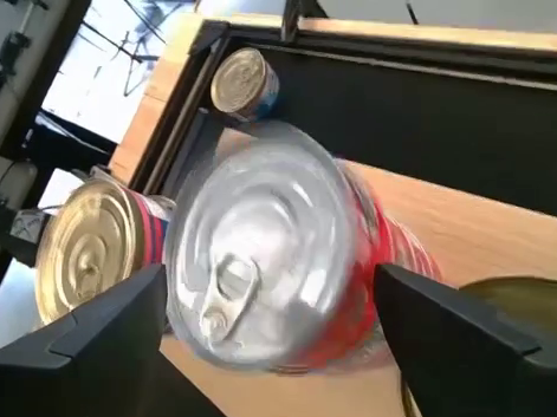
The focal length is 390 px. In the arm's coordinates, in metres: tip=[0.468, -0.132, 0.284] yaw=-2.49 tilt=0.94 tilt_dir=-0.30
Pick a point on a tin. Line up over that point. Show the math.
Tin: at (283, 230)
Spot straight below the gripper: (304, 286)
Gap right in the image ≈ -0.005 m
Gap up in the image ≈ 0.019 m
Image right, in the arm's axes = (cos(yaw), sin(yaw)) = (cos(-2.49), sin(-2.49)) = (-0.795, -0.606)
Image up, in the arm's axes = (-sin(yaw), cos(yaw)) = (0.606, -0.795)
Move = gap right × image right + gap up × image up = -0.005 × (-0.795, -0.606) + 0.019 × (0.606, -0.795) = (0.015, -0.012) m
Target = tip + move = (0.468, -0.132) + (0.015, -0.012) = (0.483, -0.144) m
Distance to move = √(0.015² + (-0.012)²) = 0.019 m
Lined up to begin with (within 0.02 m)? 0.019 < 0.02, so yes
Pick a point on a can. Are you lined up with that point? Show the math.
Can: at (246, 80)
Spot straight below the gripper: (304, 286)
Gap right in the image ≈ -0.182 m
Gap up in the image ≈ 0.311 m
Image right, in the arm's axes = (cos(yaw), sin(yaw)) = (cos(-2.49), sin(-2.49)) = (-0.795, -0.606)
Image up, in the arm's axes = (-sin(yaw), cos(yaw)) = (0.606, -0.795)
Move = gap right × image right + gap up × image up = -0.182 × (-0.795, -0.606) + 0.311 × (0.606, -0.795) = (0.333, -0.137) m
Target = tip + move = (0.468, -0.132) + (0.333, -0.137) = (0.801, -0.269) m
Distance to move = √(0.333² + (-0.137)²) = 0.360 m
Lined up (within 0.02 m)? 0.360 ≥ 0.02, so no
